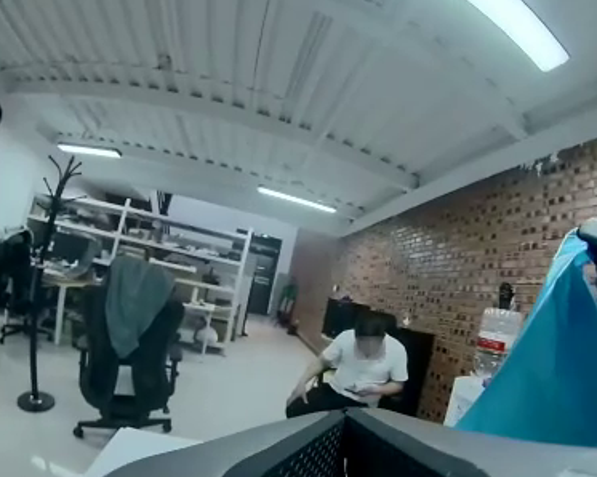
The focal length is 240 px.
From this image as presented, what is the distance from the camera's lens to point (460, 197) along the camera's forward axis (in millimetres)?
1976

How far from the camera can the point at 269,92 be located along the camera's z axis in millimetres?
2209

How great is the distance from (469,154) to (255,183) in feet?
10.200

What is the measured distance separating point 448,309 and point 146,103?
3579mm

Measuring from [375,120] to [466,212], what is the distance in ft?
3.995

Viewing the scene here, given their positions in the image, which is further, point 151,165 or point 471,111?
point 151,165

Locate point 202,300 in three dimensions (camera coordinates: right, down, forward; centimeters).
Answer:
(-140.8, 85.5, 336.6)

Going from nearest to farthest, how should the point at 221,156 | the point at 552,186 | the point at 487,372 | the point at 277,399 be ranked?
the point at 487,372 < the point at 552,186 < the point at 277,399 < the point at 221,156

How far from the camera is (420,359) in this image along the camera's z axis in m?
1.692

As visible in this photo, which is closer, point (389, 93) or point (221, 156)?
point (389, 93)

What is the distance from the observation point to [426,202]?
2.481m

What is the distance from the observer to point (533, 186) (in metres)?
1.246

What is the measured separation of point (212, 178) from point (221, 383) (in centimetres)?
306.1

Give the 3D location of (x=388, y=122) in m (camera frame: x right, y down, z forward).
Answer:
(0.822, -1.144, 2.165)

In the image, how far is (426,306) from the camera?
6.573ft

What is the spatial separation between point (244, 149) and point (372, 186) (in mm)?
1876

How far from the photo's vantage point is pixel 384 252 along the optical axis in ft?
10.016

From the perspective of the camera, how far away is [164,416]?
4.381ft

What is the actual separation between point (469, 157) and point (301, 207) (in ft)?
9.732

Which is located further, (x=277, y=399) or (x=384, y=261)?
(x=384, y=261)

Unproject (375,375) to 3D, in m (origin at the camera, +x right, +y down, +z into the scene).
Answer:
(0.453, 0.825, 1.256)

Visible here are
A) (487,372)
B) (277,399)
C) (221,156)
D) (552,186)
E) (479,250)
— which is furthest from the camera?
(221,156)

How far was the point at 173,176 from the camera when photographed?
4.125 metres
